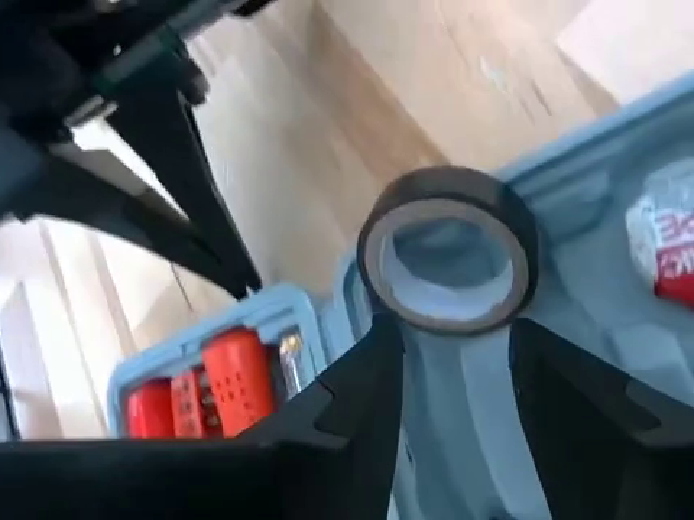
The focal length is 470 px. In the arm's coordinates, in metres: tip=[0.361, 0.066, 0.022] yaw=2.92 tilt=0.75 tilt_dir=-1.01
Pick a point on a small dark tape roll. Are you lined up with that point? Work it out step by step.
Small dark tape roll: at (447, 270)
Where the gripper would land if it went straight down: (482, 341)
Offset right in the picture ≈ -0.009 m
Offset up in the picture ≈ 0.018 m
Picture right, in the arm's axes = (cos(yaw), sin(yaw)) = (cos(2.92), sin(2.92)) = (-0.976, 0.220)
Picture up, in the arm's axes = (-sin(yaw), cos(yaw)) = (-0.220, -0.976)
Move = offset right × picture right + offset up × picture up = -0.009 × (-0.976, 0.220) + 0.018 × (-0.220, -0.976) = (0.005, -0.020) m
New position = tip + move = (0.361, 0.066) + (0.005, -0.020) = (0.366, 0.046) m
Length of the move = √(0.005² + (-0.020)²) = 0.021 m
Lined up (within 0.02 m)? 0.021 ≥ 0.02, so no
